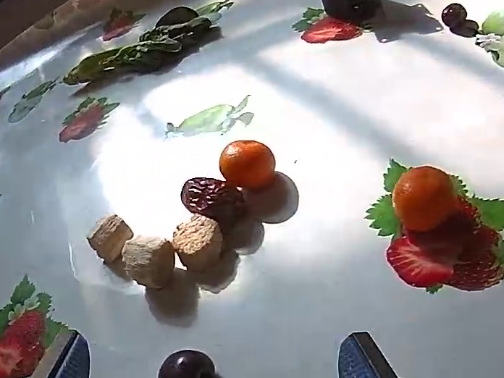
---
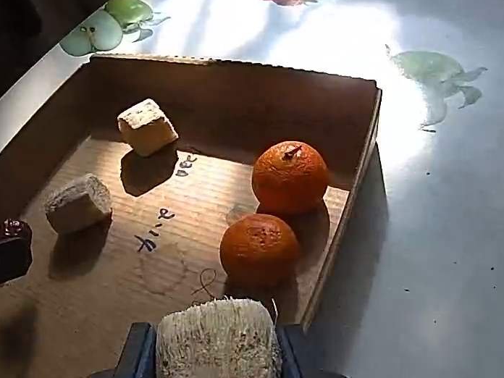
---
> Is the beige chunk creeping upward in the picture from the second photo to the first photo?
no
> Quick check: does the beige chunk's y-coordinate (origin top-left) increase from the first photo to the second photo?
no
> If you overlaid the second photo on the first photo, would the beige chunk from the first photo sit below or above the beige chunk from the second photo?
below
